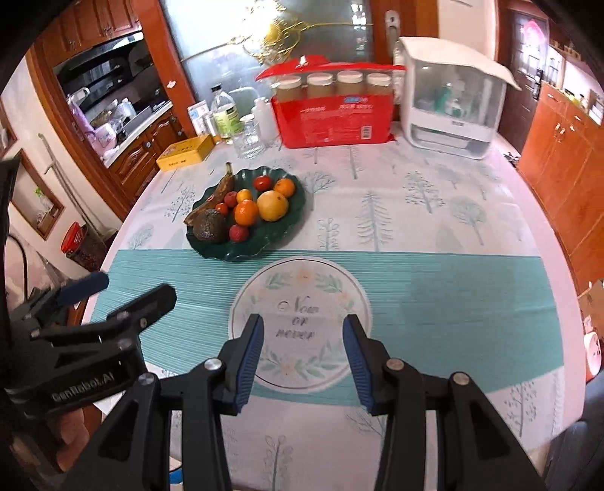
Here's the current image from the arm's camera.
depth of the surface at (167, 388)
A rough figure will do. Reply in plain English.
From where the picture was taken, the surface at (167, 388) is about 0.06 m away.

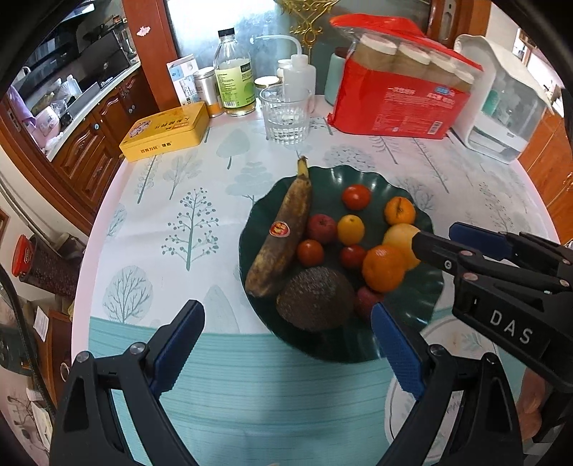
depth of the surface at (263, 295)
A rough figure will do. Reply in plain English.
From where the picture was taken, the surface at (263, 295) is about 0.20 m away.

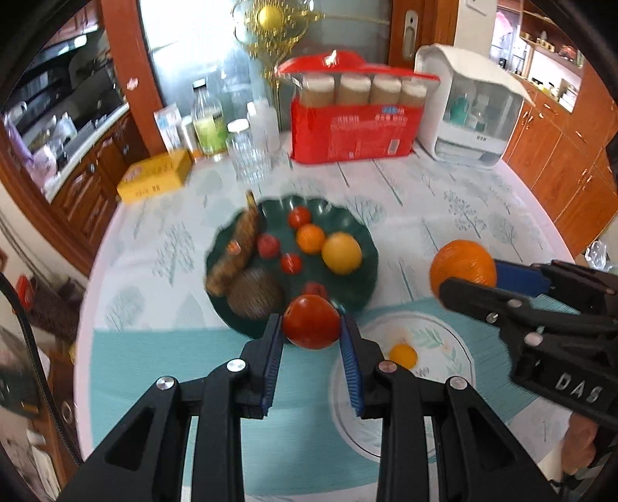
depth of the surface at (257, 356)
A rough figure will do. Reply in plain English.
From where the picture was taken, the surface at (257, 356) is about 0.08 m away.

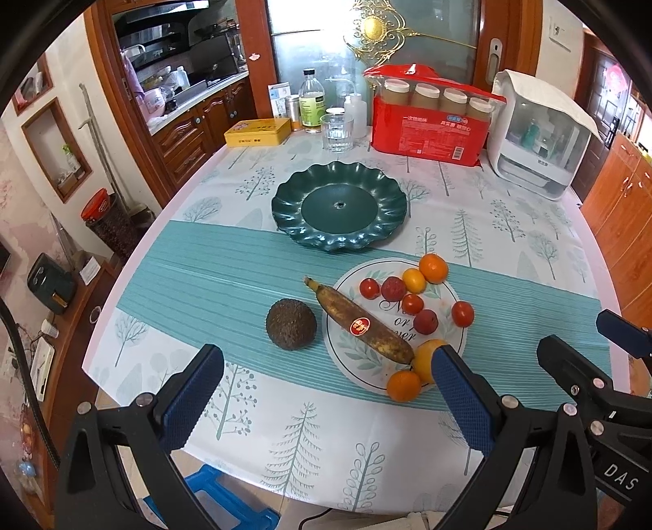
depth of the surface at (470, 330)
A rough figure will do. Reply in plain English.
From where the picture was taken, the surface at (470, 330) is about 0.30 m away.

